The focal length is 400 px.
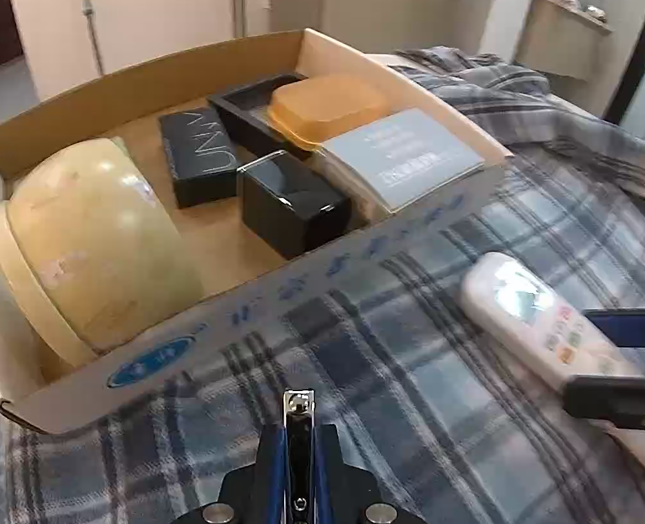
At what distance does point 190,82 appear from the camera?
0.783 ft

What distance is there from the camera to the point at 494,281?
15.7 centimetres

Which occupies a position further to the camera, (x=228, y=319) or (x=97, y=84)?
(x=97, y=84)

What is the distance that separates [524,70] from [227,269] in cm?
33.7

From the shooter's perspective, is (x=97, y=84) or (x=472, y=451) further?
(x=97, y=84)

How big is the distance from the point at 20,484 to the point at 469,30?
6.047 ft

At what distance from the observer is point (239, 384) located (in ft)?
0.432

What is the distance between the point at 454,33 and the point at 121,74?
4.666ft

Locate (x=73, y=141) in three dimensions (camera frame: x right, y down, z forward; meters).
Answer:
(-0.152, -0.084, 0.207)

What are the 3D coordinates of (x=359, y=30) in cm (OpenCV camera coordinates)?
(12.6, -75.6, 112.2)

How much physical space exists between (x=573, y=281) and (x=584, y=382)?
8.7cm

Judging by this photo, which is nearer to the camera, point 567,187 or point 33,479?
point 33,479

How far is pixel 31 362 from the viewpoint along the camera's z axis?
114 millimetres

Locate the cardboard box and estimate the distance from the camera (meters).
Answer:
(234, 318), 0.124 meters

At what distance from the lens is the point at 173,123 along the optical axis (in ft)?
0.662

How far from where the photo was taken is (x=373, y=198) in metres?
0.151

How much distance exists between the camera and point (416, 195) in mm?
152

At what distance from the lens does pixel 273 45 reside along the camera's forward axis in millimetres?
258
